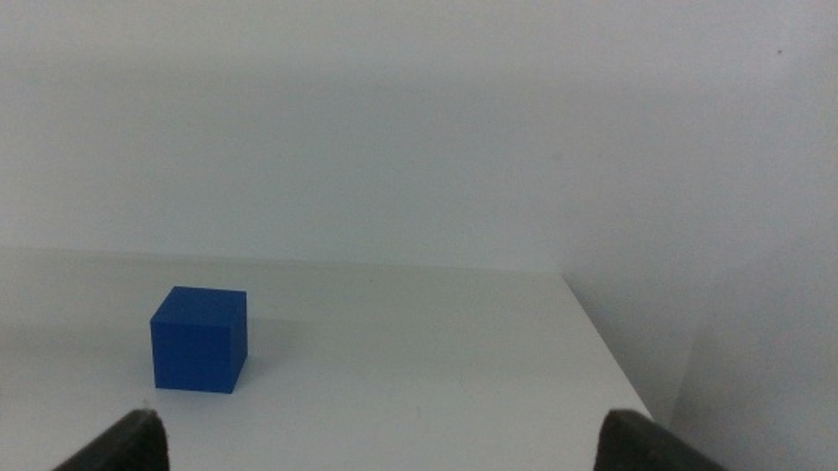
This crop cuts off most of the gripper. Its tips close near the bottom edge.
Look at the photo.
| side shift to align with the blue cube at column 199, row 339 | Left by 97 mm |
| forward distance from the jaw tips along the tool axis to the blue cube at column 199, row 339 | 294 mm |
